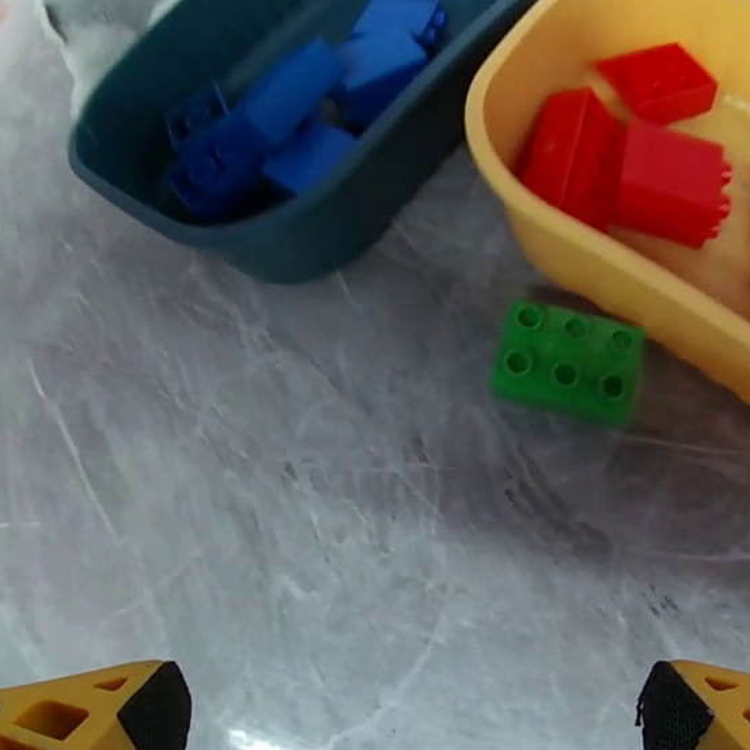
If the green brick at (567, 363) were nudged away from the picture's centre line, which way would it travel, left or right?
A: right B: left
A
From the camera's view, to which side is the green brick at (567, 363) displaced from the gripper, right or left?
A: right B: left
A
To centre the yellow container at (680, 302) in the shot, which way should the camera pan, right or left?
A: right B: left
A
